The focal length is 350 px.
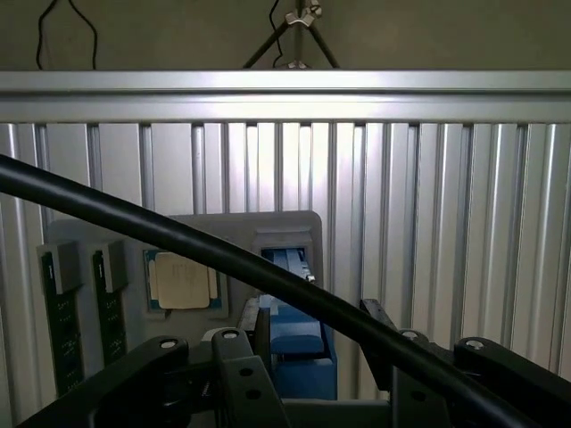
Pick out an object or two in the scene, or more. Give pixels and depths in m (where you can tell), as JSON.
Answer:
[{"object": "black cable", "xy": [134, 223]}, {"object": "disk", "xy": [300, 353], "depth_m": 0.107}]

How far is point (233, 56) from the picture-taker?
3.501ft

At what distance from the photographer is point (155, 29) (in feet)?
3.48

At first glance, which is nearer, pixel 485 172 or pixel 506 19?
pixel 485 172

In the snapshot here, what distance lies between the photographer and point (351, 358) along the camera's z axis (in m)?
0.28

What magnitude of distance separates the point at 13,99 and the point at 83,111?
52 millimetres

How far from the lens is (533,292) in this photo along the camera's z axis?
0.27 metres

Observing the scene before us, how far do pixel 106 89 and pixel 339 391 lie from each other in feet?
0.96

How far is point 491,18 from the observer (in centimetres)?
107.6

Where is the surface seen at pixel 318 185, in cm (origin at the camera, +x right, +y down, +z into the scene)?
(2.5, -2.4, 26.4)

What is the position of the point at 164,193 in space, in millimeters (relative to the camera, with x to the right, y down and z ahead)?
(-91, -19, 264)

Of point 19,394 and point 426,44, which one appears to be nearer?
point 19,394

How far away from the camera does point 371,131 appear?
260 millimetres

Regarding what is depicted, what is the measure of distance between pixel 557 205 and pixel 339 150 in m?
0.17

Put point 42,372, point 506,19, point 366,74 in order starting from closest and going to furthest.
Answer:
point 366,74 → point 42,372 → point 506,19

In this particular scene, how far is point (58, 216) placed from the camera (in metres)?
0.27

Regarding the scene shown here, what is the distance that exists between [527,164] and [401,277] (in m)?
0.13

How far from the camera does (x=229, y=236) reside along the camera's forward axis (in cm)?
25.7
